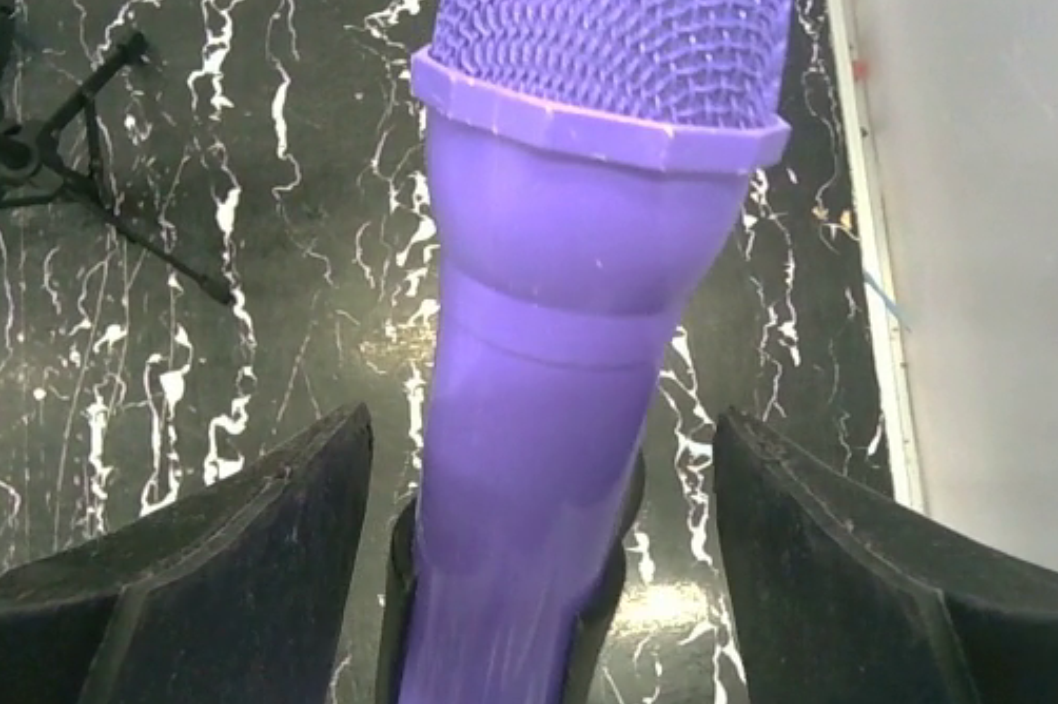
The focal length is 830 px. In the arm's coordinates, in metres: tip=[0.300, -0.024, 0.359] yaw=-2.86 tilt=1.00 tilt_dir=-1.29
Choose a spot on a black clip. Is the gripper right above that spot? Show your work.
Black clip: at (399, 624)
Spot straight below the gripper: (538, 425)
Gap right in the image ≈ -0.024 m
Gap up in the image ≈ -0.034 m
Image right, in the arm's axes = (cos(yaw), sin(yaw)) = (cos(-2.86), sin(-2.86)) = (-0.961, -0.278)
Image up, in the arm's axes = (-sin(yaw), cos(yaw)) = (0.278, -0.961)
Move = gap right * image right + gap up * image up = -0.024 * (-0.961, -0.278) + (-0.034) * (0.278, -0.961) = (0.014, 0.039) m
New position = tip + move = (0.300, -0.024) + (0.014, 0.039) = (0.314, 0.015) m
Distance to move = sqrt(0.014^2 + 0.039^2) = 0.041 m
Lined up (within 0.02 m)? 0.041 >= 0.02, so no
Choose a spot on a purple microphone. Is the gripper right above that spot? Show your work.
Purple microphone: at (599, 224)
Spot straight below the gripper: (538, 425)
Gap right in the image ≈ 0.007 m
Gap up in the image ≈ 0.024 m
Image right, in the arm's axes = (cos(yaw), sin(yaw)) = (cos(-2.86), sin(-2.86)) = (-0.961, -0.278)
Image up, in the arm's axes = (-sin(yaw), cos(yaw)) = (0.278, -0.961)
Move = gap right * image right + gap up * image up = 0.007 * (-0.961, -0.278) + 0.024 * (0.278, -0.961) = (0.000, -0.025) m
New position = tip + move = (0.300, -0.024) + (0.000, -0.025) = (0.300, -0.049) m
Distance to move = sqrt(0.000^2 + (-0.025)^2) = 0.025 m
Lined up (within 0.02 m)? 0.025 >= 0.02, so no
